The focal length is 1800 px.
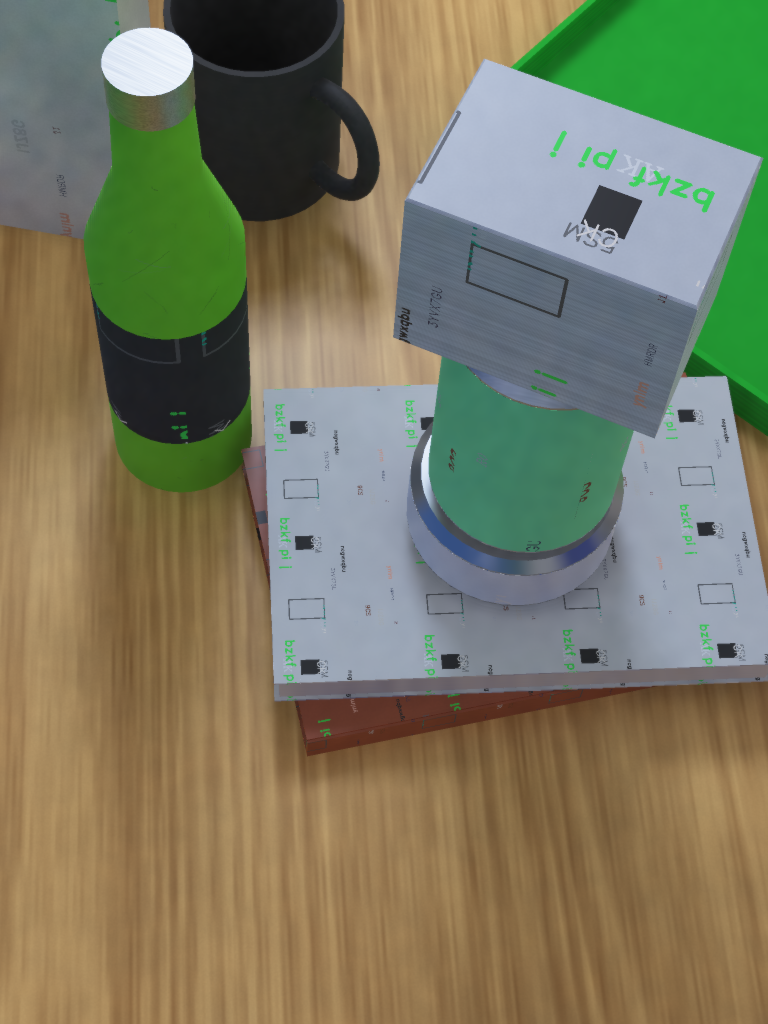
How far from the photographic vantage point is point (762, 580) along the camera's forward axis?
73.4 cm

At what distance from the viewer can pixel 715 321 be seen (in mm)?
833

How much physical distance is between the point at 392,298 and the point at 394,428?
97 mm

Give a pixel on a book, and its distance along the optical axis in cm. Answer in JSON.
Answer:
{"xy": [446, 640], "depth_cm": 71.4}

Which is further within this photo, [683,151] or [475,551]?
[475,551]

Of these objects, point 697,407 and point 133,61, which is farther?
point 697,407

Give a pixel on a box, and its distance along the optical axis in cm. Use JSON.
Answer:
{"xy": [568, 245], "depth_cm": 53.8}

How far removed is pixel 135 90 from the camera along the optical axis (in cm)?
58.6

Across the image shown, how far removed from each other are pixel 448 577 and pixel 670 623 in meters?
0.091

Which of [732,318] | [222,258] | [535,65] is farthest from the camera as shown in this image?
[535,65]

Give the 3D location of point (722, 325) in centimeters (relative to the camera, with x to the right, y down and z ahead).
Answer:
(15.6, -8.6, 83.2)

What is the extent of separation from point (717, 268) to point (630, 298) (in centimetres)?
3.2

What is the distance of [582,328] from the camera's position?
1.836 feet

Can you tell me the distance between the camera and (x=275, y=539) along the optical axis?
733 millimetres

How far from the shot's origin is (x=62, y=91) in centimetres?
75.5

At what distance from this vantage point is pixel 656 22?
3.030 feet

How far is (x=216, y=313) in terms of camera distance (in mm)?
677

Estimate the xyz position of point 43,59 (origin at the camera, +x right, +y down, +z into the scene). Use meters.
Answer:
(-0.140, -0.186, 0.740)

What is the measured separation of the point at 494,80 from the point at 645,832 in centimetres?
30.7
